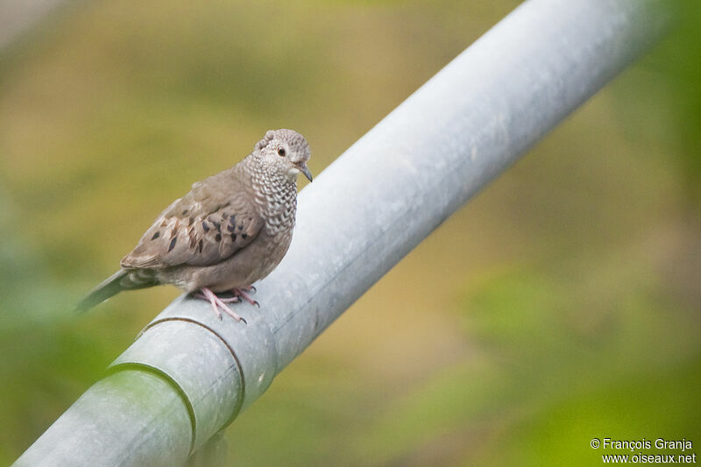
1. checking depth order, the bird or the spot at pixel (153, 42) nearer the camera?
the spot at pixel (153, 42)
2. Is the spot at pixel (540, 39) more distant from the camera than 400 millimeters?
yep
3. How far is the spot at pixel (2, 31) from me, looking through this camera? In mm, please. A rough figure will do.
around 312 millimeters
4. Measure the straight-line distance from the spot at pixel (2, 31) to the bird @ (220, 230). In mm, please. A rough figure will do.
around 362 millimeters
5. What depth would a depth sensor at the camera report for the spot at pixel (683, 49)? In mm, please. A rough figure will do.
around 303 millimeters
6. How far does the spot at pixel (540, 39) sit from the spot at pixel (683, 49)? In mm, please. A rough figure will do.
around 236 millimeters
